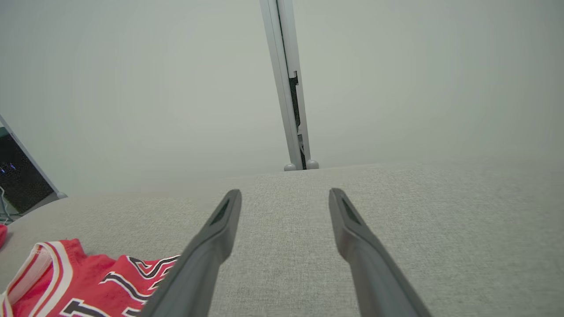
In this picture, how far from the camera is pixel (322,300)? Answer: Close to 17.9 cm.
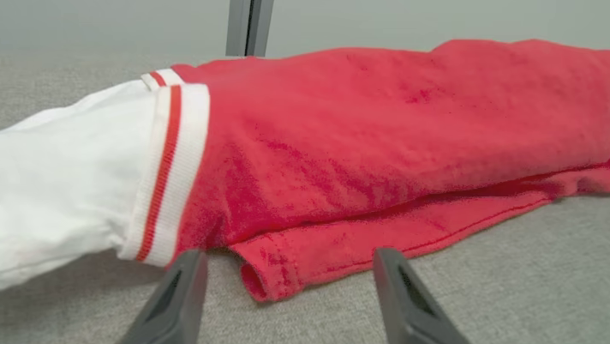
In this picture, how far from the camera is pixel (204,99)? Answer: Close to 13.7 cm.
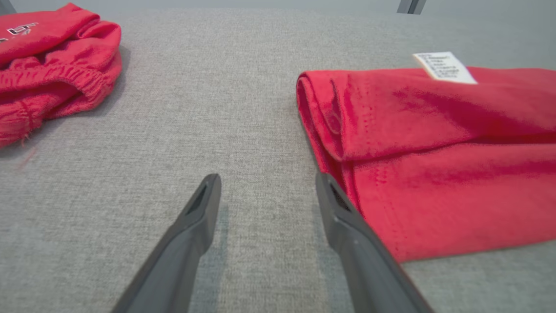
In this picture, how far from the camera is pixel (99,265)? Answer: Close to 10.2 cm.
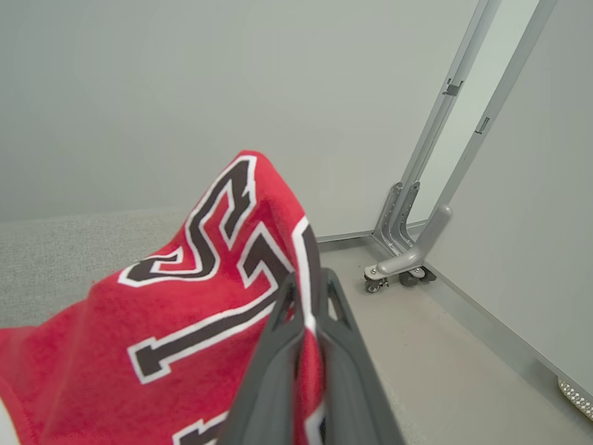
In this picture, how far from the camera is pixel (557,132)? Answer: Close to 60.6 cm.
